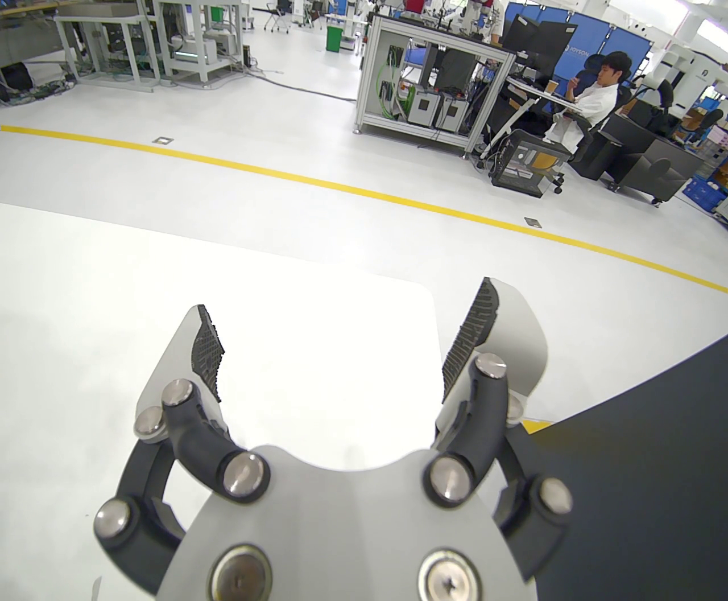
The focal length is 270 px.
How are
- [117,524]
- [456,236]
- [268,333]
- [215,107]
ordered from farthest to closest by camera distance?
[215,107] → [456,236] → [268,333] → [117,524]

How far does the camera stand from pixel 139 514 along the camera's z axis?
0.062 metres

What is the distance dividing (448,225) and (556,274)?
75.9 centimetres

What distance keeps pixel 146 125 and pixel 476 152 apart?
9.976ft

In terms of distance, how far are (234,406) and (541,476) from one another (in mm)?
294

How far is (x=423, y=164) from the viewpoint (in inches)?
94.43

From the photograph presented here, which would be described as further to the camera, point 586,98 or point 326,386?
point 586,98

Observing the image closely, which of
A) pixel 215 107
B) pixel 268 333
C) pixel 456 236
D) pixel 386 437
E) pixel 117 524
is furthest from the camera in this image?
pixel 215 107

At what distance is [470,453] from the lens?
0.064 m

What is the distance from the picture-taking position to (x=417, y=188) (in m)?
2.088

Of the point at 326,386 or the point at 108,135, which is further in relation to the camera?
the point at 108,135

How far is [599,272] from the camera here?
177.5cm

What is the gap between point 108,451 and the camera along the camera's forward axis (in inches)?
9.80

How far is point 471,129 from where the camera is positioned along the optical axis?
8.255ft

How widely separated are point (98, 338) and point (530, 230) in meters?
2.394

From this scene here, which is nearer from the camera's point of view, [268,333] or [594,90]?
[268,333]

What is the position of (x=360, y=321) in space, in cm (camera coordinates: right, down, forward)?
(1.3, 3.9, 38.9)

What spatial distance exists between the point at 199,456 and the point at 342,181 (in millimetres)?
2099

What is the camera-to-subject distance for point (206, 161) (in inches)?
75.51

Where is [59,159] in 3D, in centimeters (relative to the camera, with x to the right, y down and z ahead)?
(-198.7, -93.8, 173.9)

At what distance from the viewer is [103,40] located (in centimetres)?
285.3

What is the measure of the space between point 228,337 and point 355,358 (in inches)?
6.33

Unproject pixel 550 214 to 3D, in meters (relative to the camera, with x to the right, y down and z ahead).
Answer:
(1.700, -0.676, 2.202)
